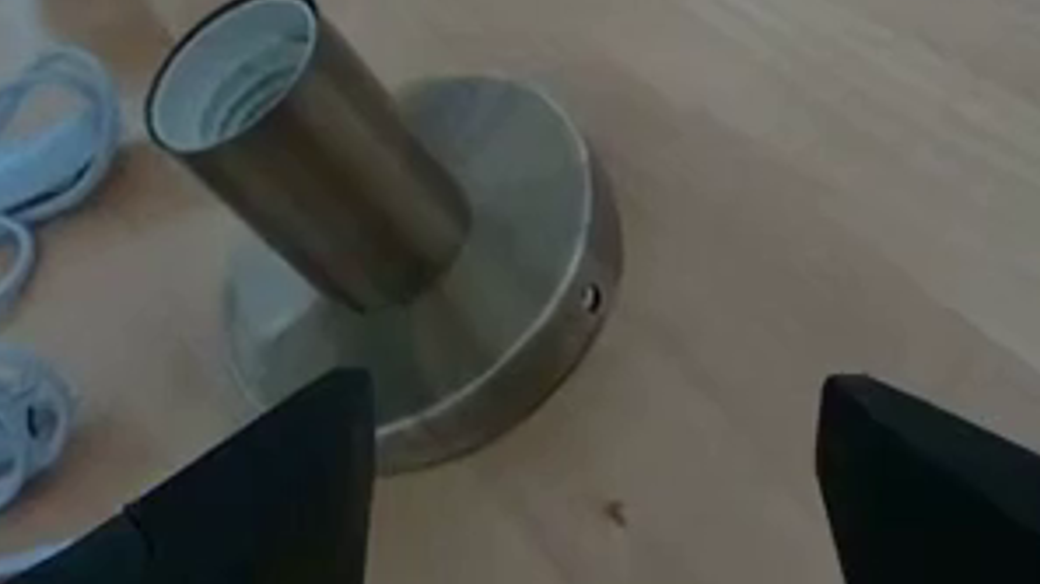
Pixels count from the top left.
If this photo were mirrored by mistake, on which side of the cylinder seen at x=278, y=120 would the round disc appear, right or left?
left
When passing the round disc over to the cylinder seen at x=278, y=120, does the object travel leftward in the photo?
yes
Using screen coordinates where y increases downward, is the dy needed to move a cursor from the round disc to the cylinder seen at x=278, y=120 negative or positive?
negative
